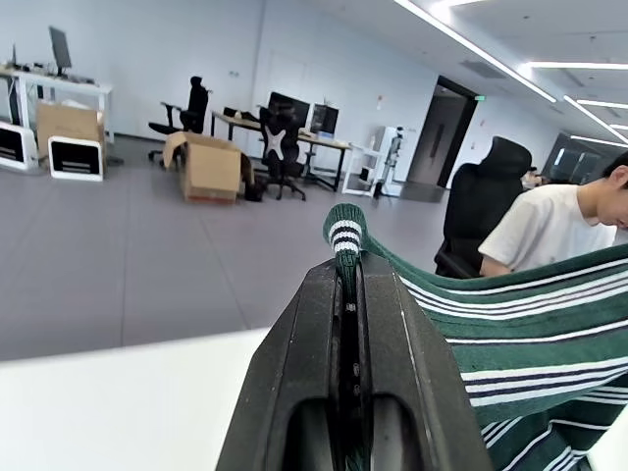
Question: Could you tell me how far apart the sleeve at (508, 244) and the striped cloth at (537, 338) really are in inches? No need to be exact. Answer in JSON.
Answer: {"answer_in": 36}

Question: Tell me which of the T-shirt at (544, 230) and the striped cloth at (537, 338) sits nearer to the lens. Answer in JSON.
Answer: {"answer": "striped cloth"}

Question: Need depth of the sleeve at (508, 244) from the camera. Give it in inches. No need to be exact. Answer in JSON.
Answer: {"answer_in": 35}

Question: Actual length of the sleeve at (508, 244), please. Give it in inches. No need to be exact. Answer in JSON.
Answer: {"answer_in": 7}

